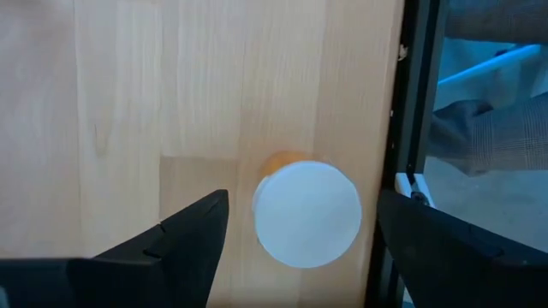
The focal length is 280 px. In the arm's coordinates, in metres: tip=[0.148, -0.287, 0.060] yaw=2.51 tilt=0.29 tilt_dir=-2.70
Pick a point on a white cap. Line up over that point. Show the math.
White cap: pixel (309, 213)
Going straight down, the gripper lands at: (301, 205)
Gap right in the picture ≈ 0.003 m
Gap up in the picture ≈ -0.004 m
Picture right, in the arm's axes = (cos(yaw), sin(yaw)) = (cos(2.51), sin(2.51)) = (-0.807, 0.590)
Picture up, in the arm's axes = (-sin(yaw), cos(yaw)) = (-0.590, -0.807)
Move = gap right * picture right + gap up * picture up = 0.003 * (-0.807, 0.590) + (-0.004) * (-0.590, -0.807) = (0.000, 0.005) m
Target = tip + move = (0.148, -0.287) + (0.000, 0.005) = (0.148, -0.282) m
Distance to move = sqrt(0.000^2 + 0.005^2) = 0.005 m
Lined up before moving (within 0.02 m)? 0.005 < 0.02, so yes
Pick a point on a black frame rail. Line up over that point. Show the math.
Black frame rail: pixel (411, 102)
Going straight down, the gripper lands at: (301, 205)
Gap right in the picture ≈ 0.085 m
Gap up in the picture ≈ 0.047 m
Picture right, in the arm's axes = (cos(yaw), sin(yaw)) = (cos(2.51), sin(2.51)) = (-0.807, 0.590)
Picture up, in the arm's axes = (-sin(yaw), cos(yaw)) = (-0.590, -0.807)
Move = gap right * picture right + gap up * picture up = 0.085 * (-0.807, 0.590) + 0.047 * (-0.590, -0.807) = (-0.096, 0.012) m
Target = tip + move = (0.148, -0.287) + (-0.096, 0.012) = (0.052, -0.275) m
Distance to move = sqrt((-0.096)^2 + 0.012^2) = 0.097 m
Lined up before moving (within 0.02 m)? 0.097 >= 0.02, so no
